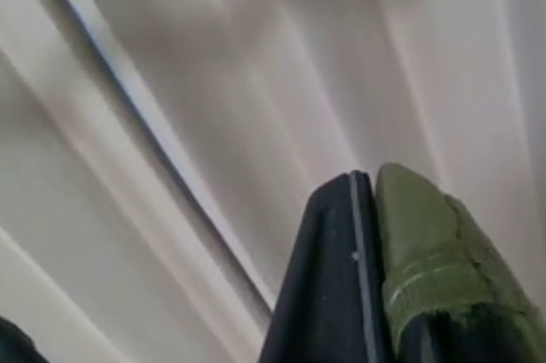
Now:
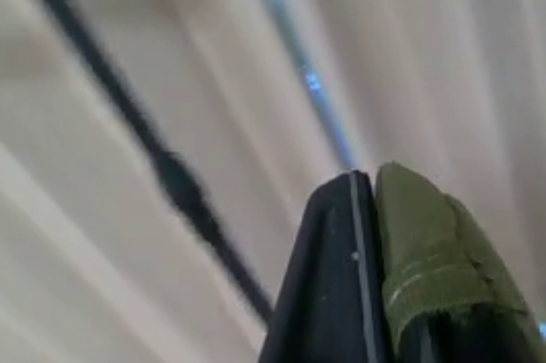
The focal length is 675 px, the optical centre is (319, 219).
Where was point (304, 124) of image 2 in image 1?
[192, 235]
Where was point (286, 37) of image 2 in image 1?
[159, 158]
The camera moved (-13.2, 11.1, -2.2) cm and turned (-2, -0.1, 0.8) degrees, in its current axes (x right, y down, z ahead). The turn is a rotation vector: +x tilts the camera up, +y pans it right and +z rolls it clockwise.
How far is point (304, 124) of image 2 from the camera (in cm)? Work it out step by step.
Same point in image 1: (192, 235)
Lens distortion: small
With the camera's turn undone = (192, 235) rotated by (2, 0.1, -0.8) degrees = (193, 213)
Disparity in x = 193 − 304 = -111 px
Pixels from centre = 193 − 319 = -126 px
Depth = (focal length × move right − pixels from centre × move ahead) / disparity = (675 × (-13.2) − (-126) × (-2.2)) / (-111) = (-8910 − 277.2) / (-111) = -9187.2 / (-111) = 82.8 cm
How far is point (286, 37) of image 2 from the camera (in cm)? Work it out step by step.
Same point in image 1: (159, 158)
Lens distortion: small
With the camera's turn undone = (159, 158) rotated by (2, 0.1, -0.8) degrees = (159, 136)
Disparity in x = 159 − 286 = -127 px
Pixels from centre = 159 − 319 = -160 px
Depth = (focal length × move right − pixels from centre × move ahead) / disparity = (675 × (-13.2) − (-160) × (-2.2)) / (-127) = (-8910 − 352) / (-127) = -9262 / (-127) = 72.9 cm
